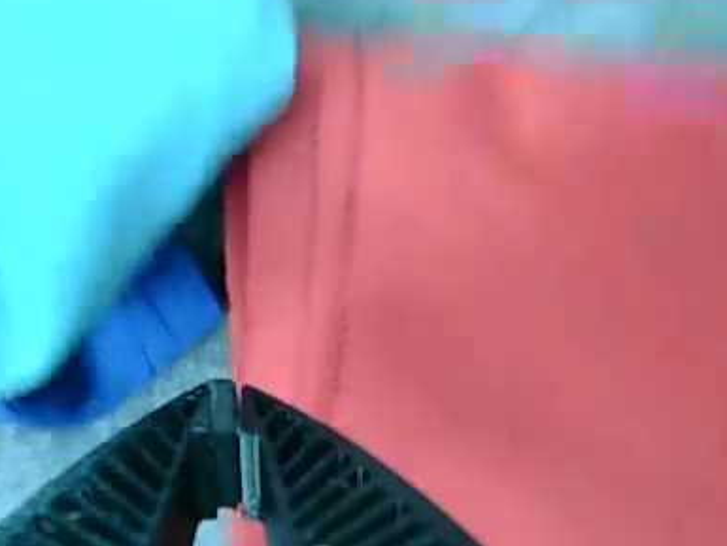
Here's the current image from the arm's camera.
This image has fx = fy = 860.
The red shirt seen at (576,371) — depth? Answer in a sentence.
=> Its depth is about 17.7 centimetres.
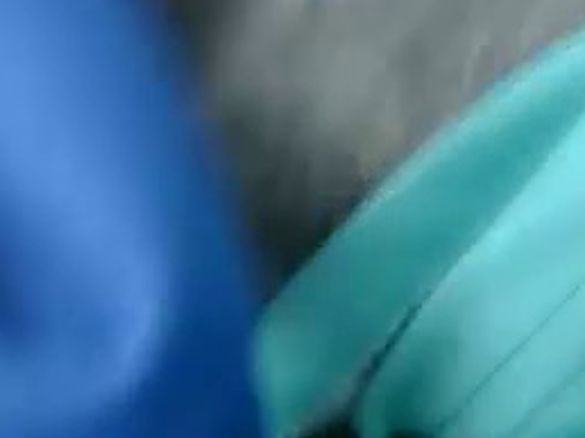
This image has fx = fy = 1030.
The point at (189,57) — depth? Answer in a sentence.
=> Its depth is about 11.7 centimetres.
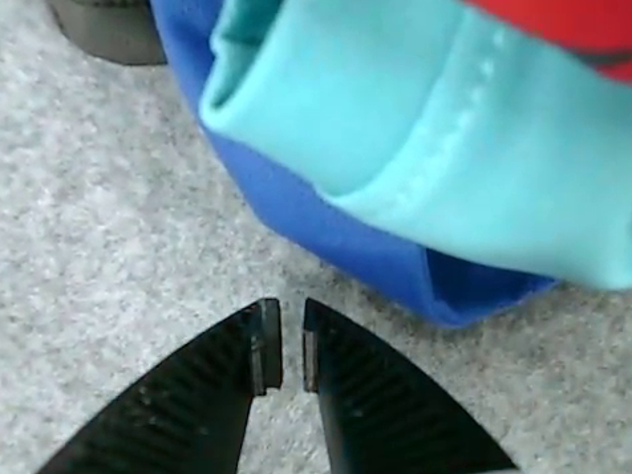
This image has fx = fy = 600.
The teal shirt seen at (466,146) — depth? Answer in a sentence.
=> Its depth is about 6.1 centimetres.
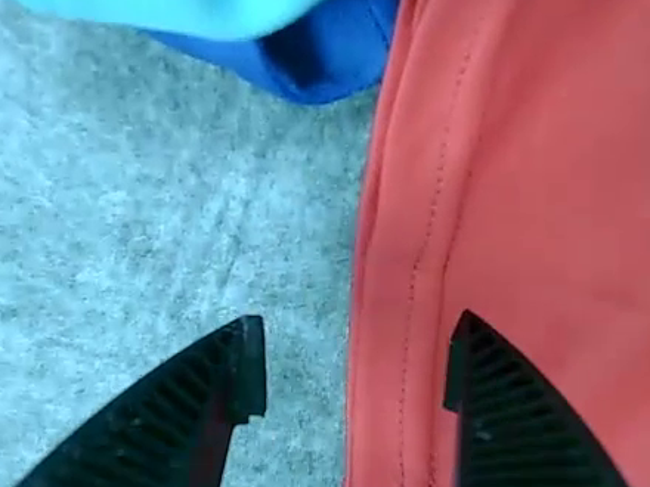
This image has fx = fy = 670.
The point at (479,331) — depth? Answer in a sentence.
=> Its depth is about 12.3 centimetres.
